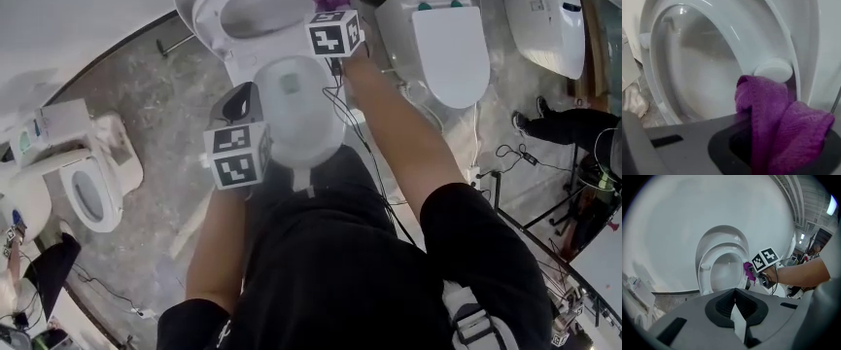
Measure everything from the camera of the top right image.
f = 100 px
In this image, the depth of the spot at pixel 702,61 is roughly 246 millimeters.
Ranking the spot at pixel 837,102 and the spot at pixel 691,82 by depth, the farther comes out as the spot at pixel 837,102.
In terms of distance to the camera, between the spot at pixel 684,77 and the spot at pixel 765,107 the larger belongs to the spot at pixel 684,77.
